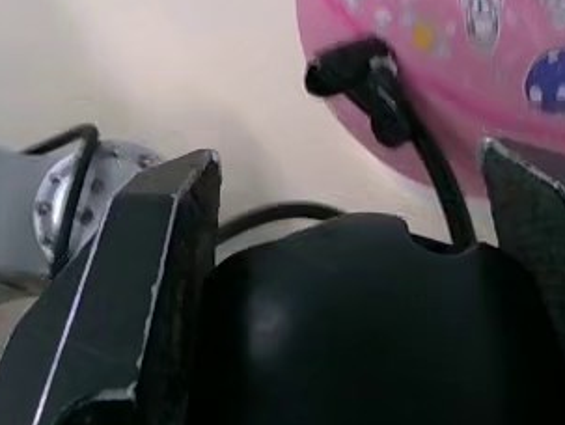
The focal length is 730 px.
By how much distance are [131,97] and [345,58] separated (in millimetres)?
205

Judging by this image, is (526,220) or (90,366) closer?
(90,366)

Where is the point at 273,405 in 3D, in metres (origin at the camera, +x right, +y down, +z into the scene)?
(-0.001, 0.018, 0.072)

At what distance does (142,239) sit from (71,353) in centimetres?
1.5

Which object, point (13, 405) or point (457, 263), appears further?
point (457, 263)

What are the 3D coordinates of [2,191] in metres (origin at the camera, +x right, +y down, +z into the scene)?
(-0.104, -0.008, 0.271)

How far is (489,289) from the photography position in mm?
80

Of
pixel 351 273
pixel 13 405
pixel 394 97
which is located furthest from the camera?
pixel 394 97

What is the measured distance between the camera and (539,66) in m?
0.246

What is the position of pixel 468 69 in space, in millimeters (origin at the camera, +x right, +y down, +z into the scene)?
(65, -50, 250)

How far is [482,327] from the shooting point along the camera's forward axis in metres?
0.076

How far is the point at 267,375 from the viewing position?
73 millimetres

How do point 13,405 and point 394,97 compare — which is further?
point 394,97

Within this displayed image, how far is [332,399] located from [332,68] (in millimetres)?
183

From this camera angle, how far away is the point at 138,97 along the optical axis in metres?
0.416

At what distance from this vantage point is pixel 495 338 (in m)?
0.076

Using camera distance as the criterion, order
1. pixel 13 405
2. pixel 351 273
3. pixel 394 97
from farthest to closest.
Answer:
pixel 394 97 > pixel 351 273 > pixel 13 405

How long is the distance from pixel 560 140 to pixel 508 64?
39 millimetres

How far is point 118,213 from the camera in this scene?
78 millimetres

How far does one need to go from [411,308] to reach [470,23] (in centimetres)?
19.0

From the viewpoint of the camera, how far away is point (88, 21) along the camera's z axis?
17.86 inches

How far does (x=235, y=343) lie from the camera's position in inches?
3.04
